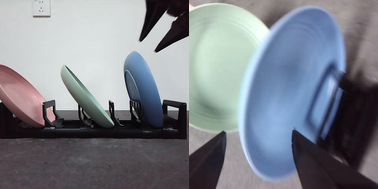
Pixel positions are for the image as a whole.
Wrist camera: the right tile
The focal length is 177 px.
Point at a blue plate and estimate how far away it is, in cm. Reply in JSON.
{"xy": [294, 94], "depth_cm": 23.9}
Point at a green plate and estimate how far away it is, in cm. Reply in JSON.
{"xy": [203, 67], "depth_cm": 29.6}
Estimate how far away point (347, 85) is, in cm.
26.0
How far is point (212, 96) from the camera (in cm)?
30.6
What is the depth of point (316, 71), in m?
0.251
